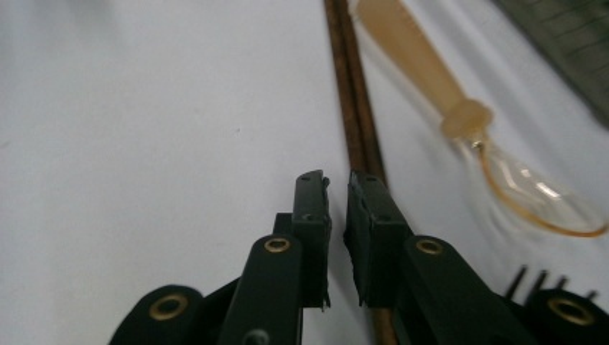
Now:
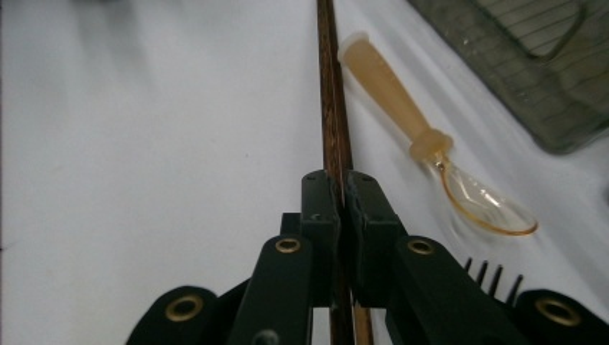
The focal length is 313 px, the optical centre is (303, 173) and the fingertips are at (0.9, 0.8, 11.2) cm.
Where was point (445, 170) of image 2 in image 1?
[485, 151]
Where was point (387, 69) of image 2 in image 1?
[411, 23]
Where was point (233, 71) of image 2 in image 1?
[222, 25]
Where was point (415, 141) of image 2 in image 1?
[448, 115]
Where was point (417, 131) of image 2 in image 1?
[450, 103]
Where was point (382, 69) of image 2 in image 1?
[406, 23]
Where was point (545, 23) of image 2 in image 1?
out of view
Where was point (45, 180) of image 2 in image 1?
out of view
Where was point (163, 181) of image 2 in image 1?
[135, 162]
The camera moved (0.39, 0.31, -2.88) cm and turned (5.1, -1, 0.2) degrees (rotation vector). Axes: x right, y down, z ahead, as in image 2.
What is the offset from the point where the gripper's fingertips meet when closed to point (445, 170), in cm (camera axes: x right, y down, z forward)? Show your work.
Match in image 1: (485, 151)
Lens distortion: small
Without the rotation = (485, 151) rotated by (-5.1, 1, -0.2) degrees = (492, 178)
Parallax in x = 492 - 445 = 47 px
Pixels from centre = 492 - 303 = 189 px
Depth = (focal length × move right - pixels from centre × move ahead) / parallax = (313 × 0.39 - 189 × (-2.88)) / 47 = (122.07 - (-544.32)) / 47 = 666.39 / 47 = 14.2 cm
Right of the camera = (x - centre x) × depth / focal length = (445 - 303) × 14.2 / 313 = 6.4 cm
Down from the camera = (y - centre y) × depth / focal length = (170 - 173) × 14.2 / 313 = -0.1 cm
From the fingertips = (right, down, depth) - fingertips = (6.4, -0.1, 14.2) - (0.9, 0.8, 11.2) = (5.5, -0.9, 3.0) cm
Between the fingers? no
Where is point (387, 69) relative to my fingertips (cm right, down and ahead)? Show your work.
Match in image 1: (411, 23)
Lens distortion: small
Without the rotation = (411, 23) rotated by (-5.1, 1, -0.2) degrees = (413, 55)
Parallax in x = 413 - 387 = 26 px
Pixels from centre = 413 - 303 = 110 px
Depth = (focal length × move right - pixels from centre × move ahead) / parallax = (313 × 0.39 - 110 × (-2.88)) / 26 = (122.07 - (-316.8)) / 26 = 438.87 / 26 = 16.9 cm
Right of the camera = (x - centre x) × depth / focal length = (387 - 303) × 16.9 / 313 = 4.5 cm
Down from the camera = (y - centre y) × depth / focal length = (69 - 173) × 16.9 / 313 = -5.6 cm
From the fingertips = (right, down, depth) - fingertips = (4.5, -5.6, 16.9) - (0.9, 0.8, 11.2) = (3.6, -6.4, 5.7) cm
Between the fingers? no
